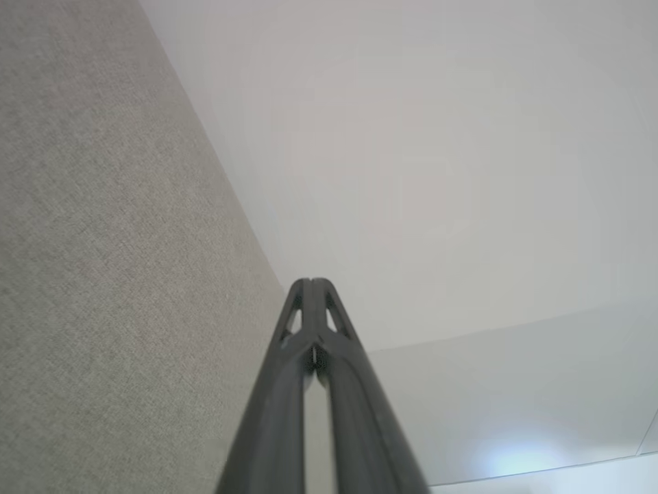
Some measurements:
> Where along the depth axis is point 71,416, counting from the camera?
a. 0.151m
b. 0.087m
a
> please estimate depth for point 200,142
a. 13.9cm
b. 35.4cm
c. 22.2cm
b
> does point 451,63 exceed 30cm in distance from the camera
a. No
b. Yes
b
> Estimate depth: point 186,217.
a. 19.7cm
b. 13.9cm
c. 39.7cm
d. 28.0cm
d
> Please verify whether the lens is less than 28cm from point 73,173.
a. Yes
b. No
a
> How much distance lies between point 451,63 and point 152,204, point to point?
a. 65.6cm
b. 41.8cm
b
